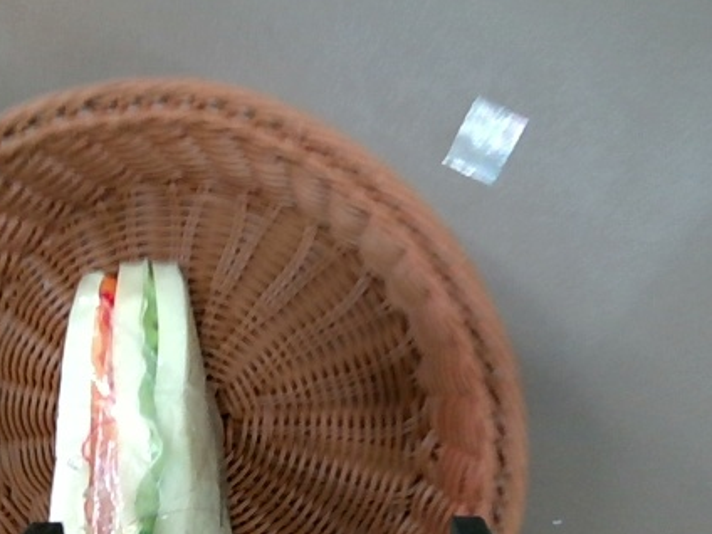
**Question:** Say which is nearer to the lens: point (128, 34) or point (115, 115).
**Answer:** point (115, 115)

**Question:** From where this photo was taken, how far away is point (454, 434)?
**Answer:** 26.9cm

**Question:** Quick one: depth of point (617, 415)?
**Answer:** 29.9cm

**Question:** Depth reading at point (633, 385)?
**Answer:** 29.7cm

**Question:** What distance is point (15, 492) from the camera at?
**Answer:** 31.5cm

**Question:** In three-dimensional space, how far apart are point (115, 115) and point (617, 415)?
**Answer:** 25.0cm

